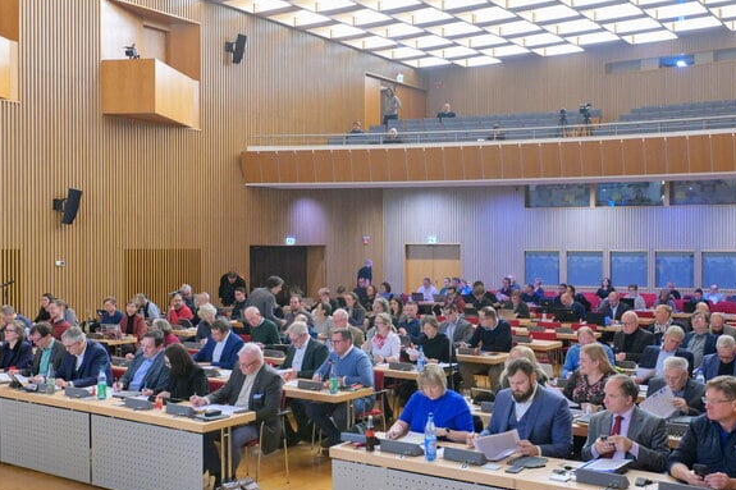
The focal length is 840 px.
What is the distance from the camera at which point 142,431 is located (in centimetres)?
680

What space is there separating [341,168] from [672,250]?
8.14 meters

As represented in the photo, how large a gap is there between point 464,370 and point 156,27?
10.8 m

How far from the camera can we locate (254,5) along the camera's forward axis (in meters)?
18.5

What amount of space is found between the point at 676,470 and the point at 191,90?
14.0 metres

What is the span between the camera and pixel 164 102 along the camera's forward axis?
16.0 m

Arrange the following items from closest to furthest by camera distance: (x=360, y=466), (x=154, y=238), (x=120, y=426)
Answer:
(x=360, y=466) < (x=120, y=426) < (x=154, y=238)

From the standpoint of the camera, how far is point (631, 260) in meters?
20.6

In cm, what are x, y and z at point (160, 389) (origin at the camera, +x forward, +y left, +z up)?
(773, 191, -134)

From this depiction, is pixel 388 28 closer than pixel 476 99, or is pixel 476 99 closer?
pixel 388 28

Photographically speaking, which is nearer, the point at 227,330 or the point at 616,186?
the point at 227,330

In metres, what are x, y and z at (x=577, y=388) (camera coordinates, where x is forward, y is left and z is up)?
(6.77, -1.71, -1.17)

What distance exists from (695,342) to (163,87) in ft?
35.6

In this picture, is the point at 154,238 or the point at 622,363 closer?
the point at 622,363

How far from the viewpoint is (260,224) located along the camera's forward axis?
1971cm

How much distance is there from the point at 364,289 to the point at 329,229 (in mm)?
3715

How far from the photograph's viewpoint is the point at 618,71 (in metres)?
22.1

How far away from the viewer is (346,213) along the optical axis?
22458 mm

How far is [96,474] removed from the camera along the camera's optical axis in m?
7.16

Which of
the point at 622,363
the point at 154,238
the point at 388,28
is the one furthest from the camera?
the point at 388,28

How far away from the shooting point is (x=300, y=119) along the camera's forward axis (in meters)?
20.8

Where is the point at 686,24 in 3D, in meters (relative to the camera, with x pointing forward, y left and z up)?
(19.81, -7.43, 5.11)

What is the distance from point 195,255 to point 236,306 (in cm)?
261
